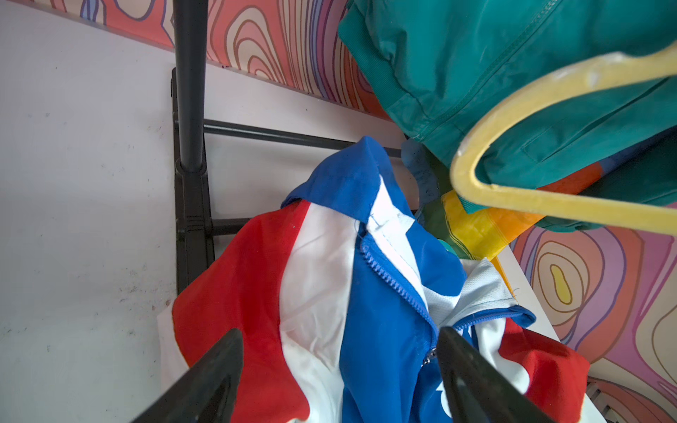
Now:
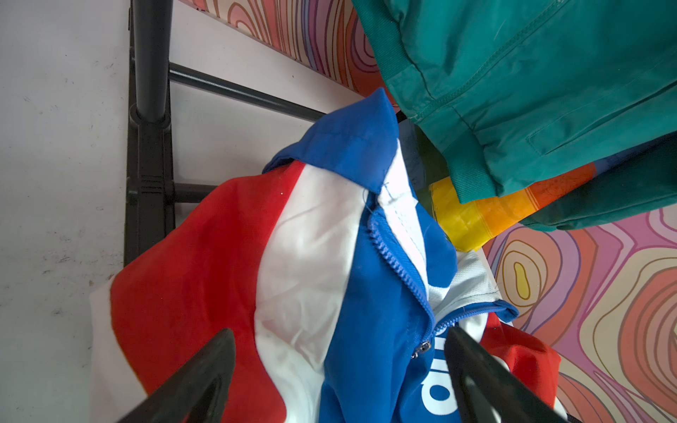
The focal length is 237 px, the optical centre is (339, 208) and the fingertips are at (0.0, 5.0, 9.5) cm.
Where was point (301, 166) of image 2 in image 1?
[307, 204]
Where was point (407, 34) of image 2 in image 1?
[398, 69]
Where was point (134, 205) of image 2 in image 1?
[183, 241]
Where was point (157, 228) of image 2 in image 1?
[201, 259]
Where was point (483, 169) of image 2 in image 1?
[484, 180]
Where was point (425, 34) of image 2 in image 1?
[414, 67]
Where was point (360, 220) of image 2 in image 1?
[355, 245]
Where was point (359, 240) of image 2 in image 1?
[356, 261]
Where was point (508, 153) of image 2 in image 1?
[506, 163]
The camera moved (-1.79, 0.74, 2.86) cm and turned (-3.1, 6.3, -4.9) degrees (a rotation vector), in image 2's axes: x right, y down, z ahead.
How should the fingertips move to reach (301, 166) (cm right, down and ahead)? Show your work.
Match in image 1: (307, 204)
Lens distortion: small, but non-square pixels can throw off triangulation
Depth by eye: about 13.2 cm
Right of the camera = (x - centre x) * depth / focal length = (301 - 339) * 13.2 / 237 = -2.1 cm
Down from the camera = (y - centre y) * depth / focal length = (166 - 208) * 13.2 / 237 = -2.3 cm
Offset = (right, down, depth) - fingertips = (-2.1, -2.3, 13.2) - (0.0, 5.0, 9.5) = (-2.1, -7.3, 3.7) cm
Between the fingers? no
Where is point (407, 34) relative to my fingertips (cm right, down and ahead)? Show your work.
Match in image 1: (398, 69)
Lens distortion: small
Corrected for the turn = (398, 69) rotated by (3.1, -6.3, 4.9) degrees = (385, 59)
Shift in y = 59 - 34 = 25 px
Pixels from centre = 59 - 208 = -149 px
Depth = (focal length * move down - pixels from centre * move ahead) / shift = (237 * 0.74 - (-149) * 2.86) / 25 = (175.38 - (-426.14)) / 25 = 601.52 / 25 = 24.1 cm
Right of the camera: about 6.9 cm
Down from the camera: about -16.6 cm
Offset = (right, down, depth) - fingertips = (6.9, -16.6, 24.1) - (0.0, 5.0, 9.5) = (6.9, -21.6, 14.6) cm
Between the fingers? no
